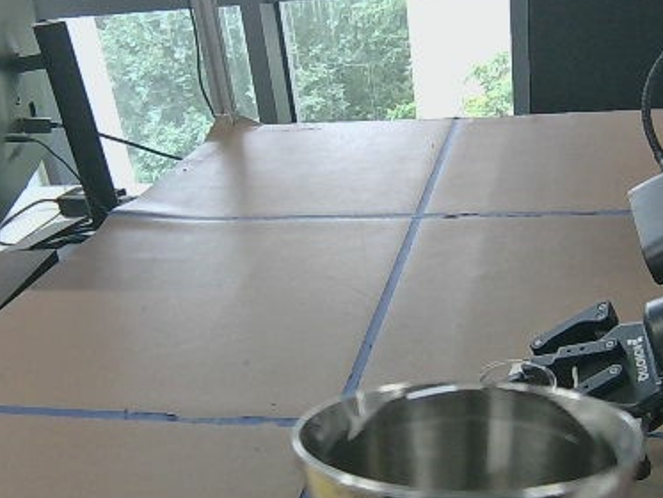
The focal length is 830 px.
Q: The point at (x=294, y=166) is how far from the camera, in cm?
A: 119.6
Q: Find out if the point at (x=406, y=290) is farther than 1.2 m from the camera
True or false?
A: false
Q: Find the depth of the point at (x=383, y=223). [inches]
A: 38.0
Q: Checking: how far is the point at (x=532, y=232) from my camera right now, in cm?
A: 88.9
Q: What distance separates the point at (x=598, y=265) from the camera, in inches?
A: 31.5
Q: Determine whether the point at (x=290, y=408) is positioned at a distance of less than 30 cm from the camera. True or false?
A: false
